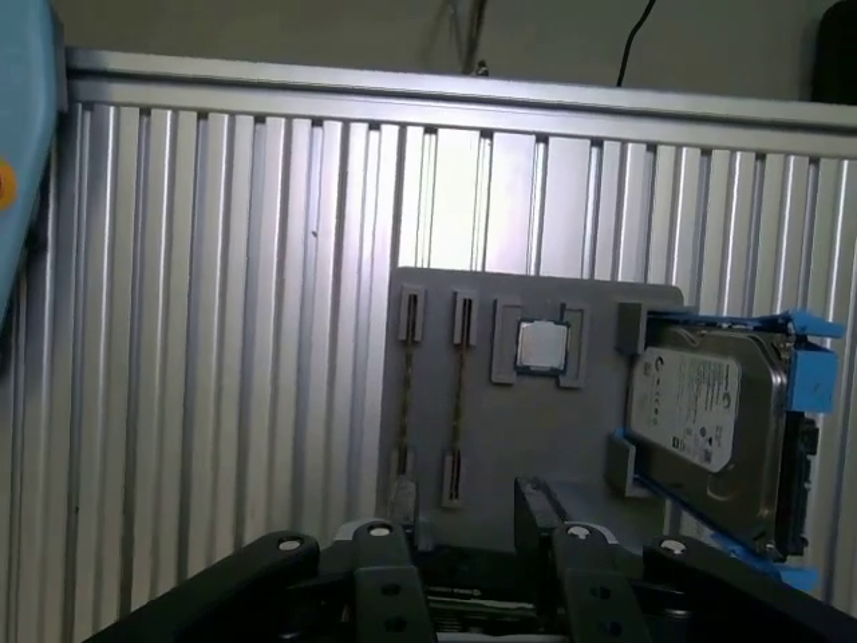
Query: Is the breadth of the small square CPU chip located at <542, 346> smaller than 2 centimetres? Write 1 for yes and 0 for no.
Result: 0
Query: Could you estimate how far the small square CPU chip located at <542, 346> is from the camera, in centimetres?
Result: Approximately 35.8 centimetres.
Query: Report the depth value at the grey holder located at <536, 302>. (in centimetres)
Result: Approximately 36.5 centimetres.
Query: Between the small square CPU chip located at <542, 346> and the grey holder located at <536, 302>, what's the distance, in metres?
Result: Approximately 0.031 metres.
